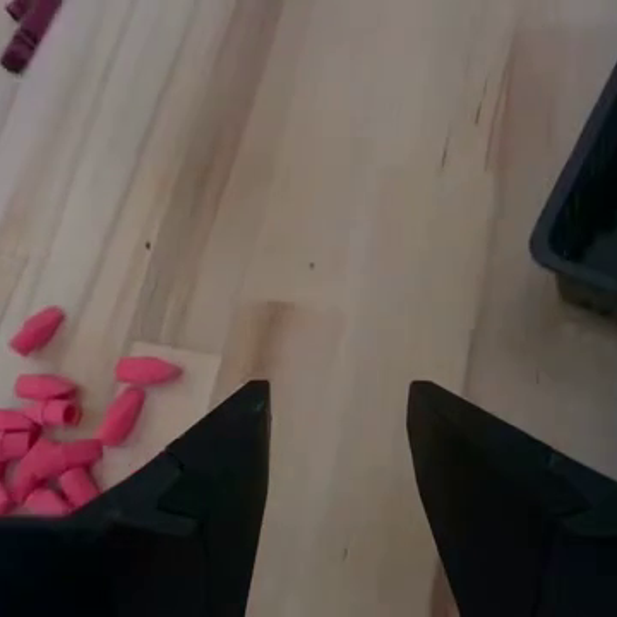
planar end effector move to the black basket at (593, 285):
Right by 6.7 centimetres / up by 1.3 centimetres.
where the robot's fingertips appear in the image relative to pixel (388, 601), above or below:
Above.
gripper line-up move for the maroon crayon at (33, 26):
Left by 16.5 centimetres / up by 10.3 centimetres.
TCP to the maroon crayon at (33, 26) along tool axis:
26.1 centimetres.
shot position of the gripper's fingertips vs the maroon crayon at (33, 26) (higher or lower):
Lower.
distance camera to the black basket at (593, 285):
14.5 centimetres.
